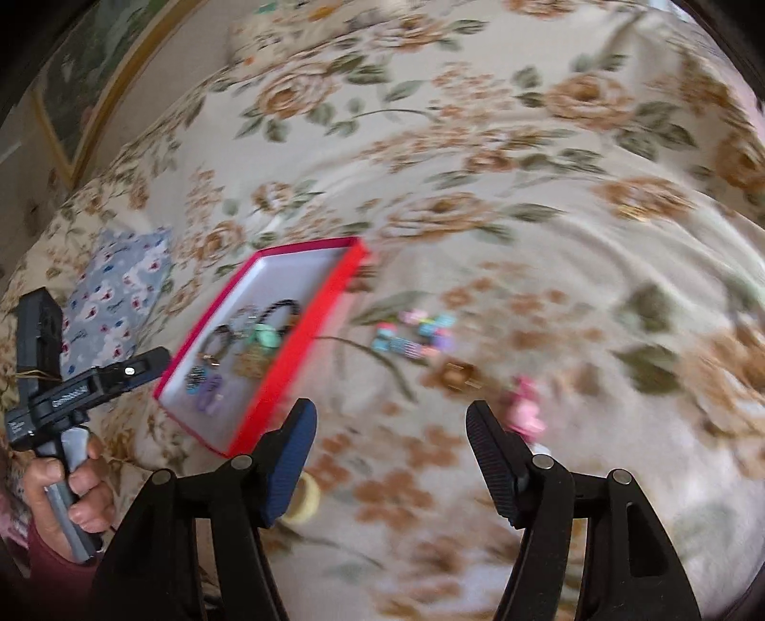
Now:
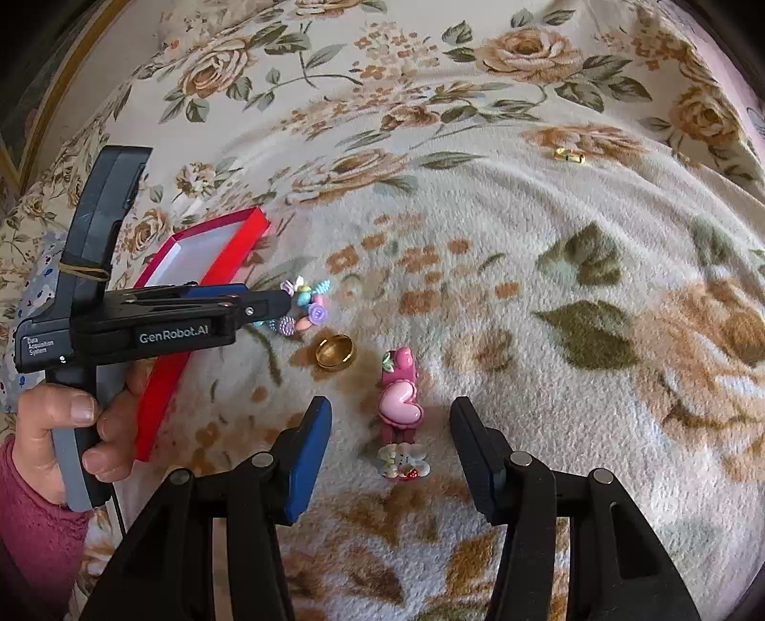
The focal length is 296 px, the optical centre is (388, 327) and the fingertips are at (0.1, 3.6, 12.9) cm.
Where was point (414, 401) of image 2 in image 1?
[537, 415]
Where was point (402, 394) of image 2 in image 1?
[529, 410]
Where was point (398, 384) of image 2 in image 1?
[524, 403]
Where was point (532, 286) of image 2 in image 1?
[609, 331]
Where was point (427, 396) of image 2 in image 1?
[542, 412]
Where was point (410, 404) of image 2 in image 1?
[535, 418]
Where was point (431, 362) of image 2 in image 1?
[544, 387]
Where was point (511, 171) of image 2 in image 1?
[588, 229]
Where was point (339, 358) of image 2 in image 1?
[463, 381]
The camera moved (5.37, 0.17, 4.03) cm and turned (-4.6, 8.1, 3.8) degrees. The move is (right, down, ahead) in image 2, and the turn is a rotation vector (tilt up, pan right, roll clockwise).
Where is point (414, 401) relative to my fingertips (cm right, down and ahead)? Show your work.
Same point in image 1: (537, 415)
Lens distortion: too large to triangulate
Depth by eye ≈ 12.5 cm
Right of the camera = (x − centre x) × depth ÷ focal length = (414 − 388) × 12.5 ÷ 296 = 1.1 cm
Down from the camera = (y − centre y) × depth ÷ focal length = (401 − 327) × 12.5 ÷ 296 = 3.1 cm
From the fingertips = (right, down, depth) − fingertips = (1.1, 3.1, 12.5) − (0.1, 3.6, 12.9) = (1.0, -0.5, -0.4) cm
Between the fingers? yes
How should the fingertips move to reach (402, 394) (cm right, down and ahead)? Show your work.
Same point in image 1: (529, 410)
Lens distortion: too large to triangulate
Depth by eye ≈ 12.1 cm
Right of the camera = (x − centre x) × depth ÷ focal length = (402 − 388) × 12.1 ÷ 296 = 0.6 cm
Down from the camera = (y − centre y) × depth ÷ focal length = (394 − 327) × 12.1 ÷ 296 = 2.7 cm
From the fingertips = (right, down, depth) − fingertips = (0.6, 2.7, 12.1) − (0.1, 3.6, 12.9) = (0.5, -0.9, -0.8) cm
Between the fingers? maybe
